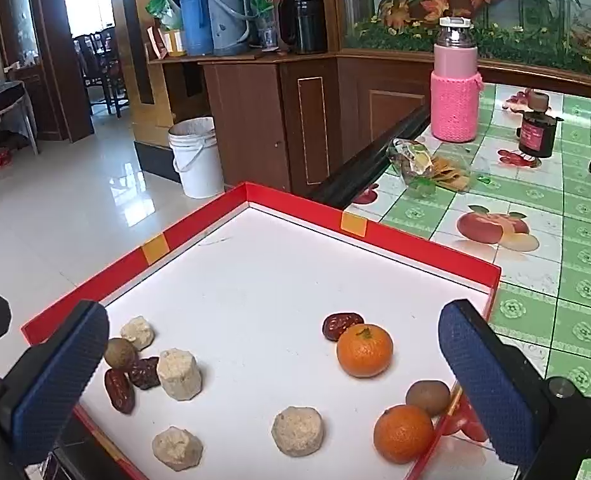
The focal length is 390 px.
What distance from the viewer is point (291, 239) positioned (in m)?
0.360

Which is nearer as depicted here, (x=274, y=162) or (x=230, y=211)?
(x=230, y=211)

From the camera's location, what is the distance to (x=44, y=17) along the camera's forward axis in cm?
250.2

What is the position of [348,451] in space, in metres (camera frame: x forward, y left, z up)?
(0.199, -0.031, -0.121)

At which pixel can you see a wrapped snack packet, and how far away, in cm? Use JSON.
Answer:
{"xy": [426, 163], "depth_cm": 40.6}

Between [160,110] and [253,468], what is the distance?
2.188 m

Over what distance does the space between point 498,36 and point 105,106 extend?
4.199 m

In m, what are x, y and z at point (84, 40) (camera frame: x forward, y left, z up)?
(3.391, 2.300, 2.114)

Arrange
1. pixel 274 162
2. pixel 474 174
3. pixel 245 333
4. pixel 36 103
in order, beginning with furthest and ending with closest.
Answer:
1. pixel 36 103
2. pixel 274 162
3. pixel 474 174
4. pixel 245 333

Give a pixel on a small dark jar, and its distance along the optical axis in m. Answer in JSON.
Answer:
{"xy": [537, 133], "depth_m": 0.473}

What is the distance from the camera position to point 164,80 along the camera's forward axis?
75.07 inches

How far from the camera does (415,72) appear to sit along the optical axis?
129.5 cm

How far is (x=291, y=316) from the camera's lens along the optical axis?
28.5 cm

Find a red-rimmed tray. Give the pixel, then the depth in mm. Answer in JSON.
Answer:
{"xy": [404, 241], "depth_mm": 320}

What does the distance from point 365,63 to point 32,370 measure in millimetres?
1529

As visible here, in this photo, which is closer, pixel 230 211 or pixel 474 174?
pixel 230 211

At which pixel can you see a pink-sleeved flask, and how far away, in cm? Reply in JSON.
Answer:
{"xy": [455, 92], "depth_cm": 50.3}

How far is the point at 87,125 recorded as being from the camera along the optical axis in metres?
3.261

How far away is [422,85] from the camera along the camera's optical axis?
51.60 inches

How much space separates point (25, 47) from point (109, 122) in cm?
142.4

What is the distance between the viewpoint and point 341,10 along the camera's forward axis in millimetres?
1351
